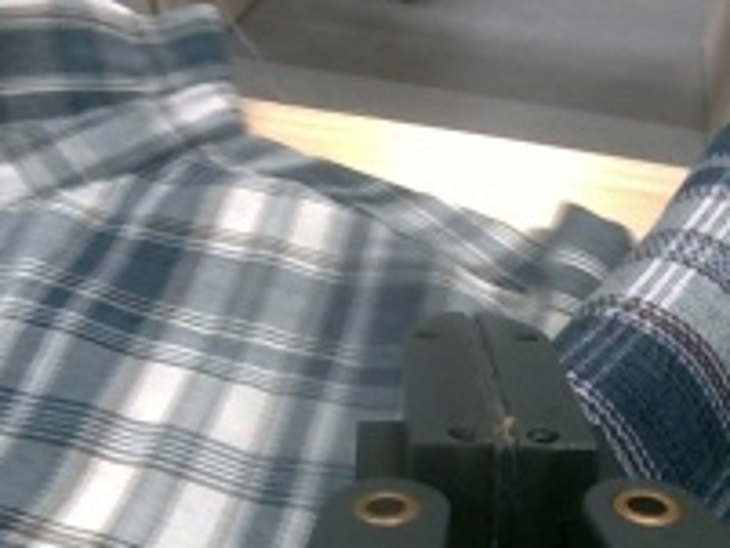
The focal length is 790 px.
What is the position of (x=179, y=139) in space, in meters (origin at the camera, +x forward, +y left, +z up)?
(0.341, 0.078, 0.056)

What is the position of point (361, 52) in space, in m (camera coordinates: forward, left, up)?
(1.929, 0.006, 0.527)

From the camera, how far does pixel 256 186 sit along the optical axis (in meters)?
0.32

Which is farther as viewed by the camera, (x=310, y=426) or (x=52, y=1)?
(x=52, y=1)

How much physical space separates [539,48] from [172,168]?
1790mm

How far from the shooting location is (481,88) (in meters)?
1.81

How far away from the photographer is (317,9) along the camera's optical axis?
2101mm

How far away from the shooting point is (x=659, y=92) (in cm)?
182.0

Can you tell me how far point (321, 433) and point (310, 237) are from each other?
0.303ft

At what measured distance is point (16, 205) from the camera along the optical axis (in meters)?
0.31

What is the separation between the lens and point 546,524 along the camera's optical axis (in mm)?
82

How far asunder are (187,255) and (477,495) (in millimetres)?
229

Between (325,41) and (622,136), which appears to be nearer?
(622,136)

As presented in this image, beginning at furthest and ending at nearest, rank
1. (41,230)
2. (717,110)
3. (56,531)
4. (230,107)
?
(717,110)
(230,107)
(41,230)
(56,531)

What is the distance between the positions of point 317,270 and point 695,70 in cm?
187.1

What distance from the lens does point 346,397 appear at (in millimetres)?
242

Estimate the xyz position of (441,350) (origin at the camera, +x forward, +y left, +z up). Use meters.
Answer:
(0.117, -0.011, -0.011)

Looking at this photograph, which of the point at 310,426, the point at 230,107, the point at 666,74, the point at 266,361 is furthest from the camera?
the point at 666,74

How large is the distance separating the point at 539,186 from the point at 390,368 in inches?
5.08

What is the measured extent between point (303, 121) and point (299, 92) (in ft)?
4.75

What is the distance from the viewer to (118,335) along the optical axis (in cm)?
26.6

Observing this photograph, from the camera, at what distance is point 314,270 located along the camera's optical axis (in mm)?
289

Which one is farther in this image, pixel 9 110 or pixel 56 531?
pixel 9 110
